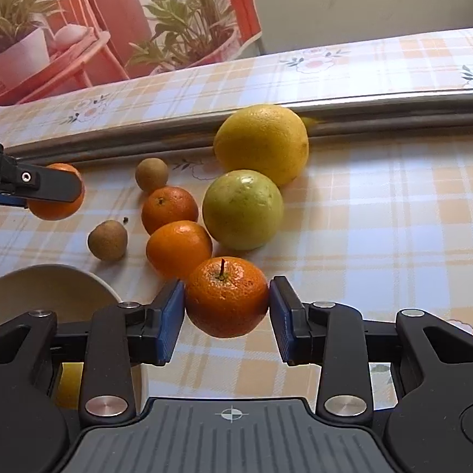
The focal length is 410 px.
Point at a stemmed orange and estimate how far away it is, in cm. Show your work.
Pixel: (227, 297)
Opposite edges: (226, 256), (226, 338)
Size in pixels = 338 − 256 = 82 px
Actual size ≈ 2.8 cm
Distance = focal length × actual size / size in pixels = 410 × 2.8 / 82 = 14.0 cm
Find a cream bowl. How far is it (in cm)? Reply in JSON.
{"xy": [28, 296], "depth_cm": 25.4}
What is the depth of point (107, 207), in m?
0.324
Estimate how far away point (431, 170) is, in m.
0.244
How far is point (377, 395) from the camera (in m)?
0.158
